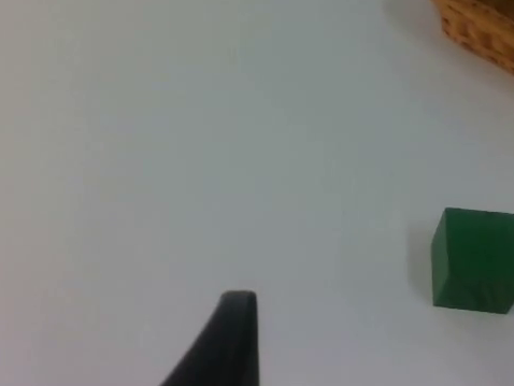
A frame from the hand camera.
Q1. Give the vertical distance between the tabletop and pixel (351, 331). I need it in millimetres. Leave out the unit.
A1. 0

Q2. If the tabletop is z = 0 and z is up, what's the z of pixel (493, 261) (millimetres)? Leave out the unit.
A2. 48

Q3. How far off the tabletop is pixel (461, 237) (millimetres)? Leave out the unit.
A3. 48

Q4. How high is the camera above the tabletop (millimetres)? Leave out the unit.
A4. 413

